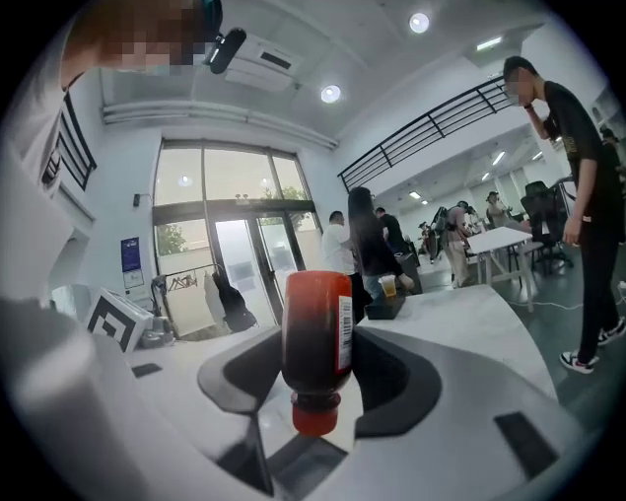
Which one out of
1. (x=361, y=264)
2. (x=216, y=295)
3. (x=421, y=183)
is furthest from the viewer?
(x=421, y=183)

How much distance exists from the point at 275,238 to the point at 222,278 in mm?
1432

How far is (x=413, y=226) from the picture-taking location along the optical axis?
6.624 meters

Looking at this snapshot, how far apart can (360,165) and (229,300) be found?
15.742 ft

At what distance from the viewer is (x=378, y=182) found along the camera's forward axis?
3.769 metres

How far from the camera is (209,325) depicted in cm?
196.9

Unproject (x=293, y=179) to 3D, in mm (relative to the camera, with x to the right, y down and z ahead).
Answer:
(-566, -2011, 4011)

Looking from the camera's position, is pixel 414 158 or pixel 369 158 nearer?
pixel 414 158

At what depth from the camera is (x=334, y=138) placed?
179.52 inches

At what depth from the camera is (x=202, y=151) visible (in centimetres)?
252.6

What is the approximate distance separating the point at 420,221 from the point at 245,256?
7679 mm

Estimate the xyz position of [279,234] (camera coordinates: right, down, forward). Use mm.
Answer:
(-742, -360, 3249)

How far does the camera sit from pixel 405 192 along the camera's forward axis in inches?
170.41

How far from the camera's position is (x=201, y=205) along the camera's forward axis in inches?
91.50

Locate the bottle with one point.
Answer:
[316, 328]

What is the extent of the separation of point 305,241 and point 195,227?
233.5cm

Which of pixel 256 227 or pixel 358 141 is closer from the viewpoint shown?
pixel 256 227

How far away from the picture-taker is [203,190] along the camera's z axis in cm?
240.3
